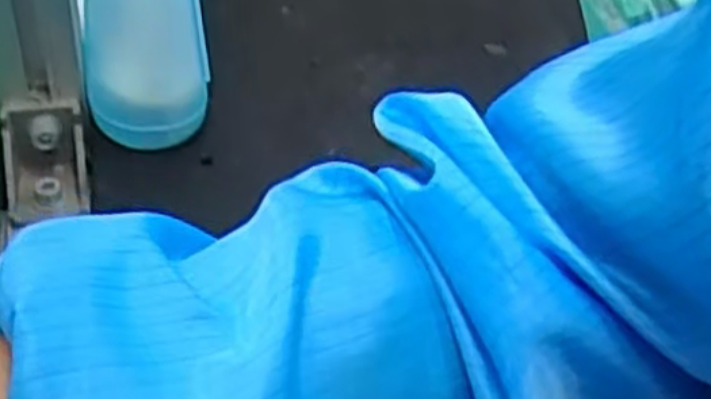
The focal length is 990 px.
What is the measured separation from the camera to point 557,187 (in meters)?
0.290

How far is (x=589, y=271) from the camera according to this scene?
277 mm

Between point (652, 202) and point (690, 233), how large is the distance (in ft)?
0.042

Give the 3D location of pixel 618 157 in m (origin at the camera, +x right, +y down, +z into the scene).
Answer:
(0.069, -0.011, 0.269)

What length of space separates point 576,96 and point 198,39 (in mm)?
219

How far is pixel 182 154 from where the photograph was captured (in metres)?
0.447

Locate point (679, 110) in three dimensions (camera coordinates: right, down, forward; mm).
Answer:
(80, -22, 257)

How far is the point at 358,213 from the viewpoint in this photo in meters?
0.306

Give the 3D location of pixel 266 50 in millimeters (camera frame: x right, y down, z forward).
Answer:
(-46, -77, 506)

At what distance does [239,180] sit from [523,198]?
197mm

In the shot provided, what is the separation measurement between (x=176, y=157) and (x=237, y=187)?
3.2cm

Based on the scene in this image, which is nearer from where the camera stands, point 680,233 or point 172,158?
point 680,233

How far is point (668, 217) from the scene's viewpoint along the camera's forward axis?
0.251 metres

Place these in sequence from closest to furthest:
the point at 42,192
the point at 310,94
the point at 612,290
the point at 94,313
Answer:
the point at 94,313
the point at 612,290
the point at 42,192
the point at 310,94

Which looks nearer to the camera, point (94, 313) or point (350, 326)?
point (94, 313)

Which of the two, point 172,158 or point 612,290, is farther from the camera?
point 172,158

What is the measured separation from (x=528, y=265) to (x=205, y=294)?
0.088 metres

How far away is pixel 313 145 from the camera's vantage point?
47.6 centimetres

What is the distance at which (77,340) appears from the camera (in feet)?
0.752

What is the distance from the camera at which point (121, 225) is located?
0.282 m

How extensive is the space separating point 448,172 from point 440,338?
50 millimetres

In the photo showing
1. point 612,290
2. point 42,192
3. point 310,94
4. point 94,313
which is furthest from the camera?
point 310,94

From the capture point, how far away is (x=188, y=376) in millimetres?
242
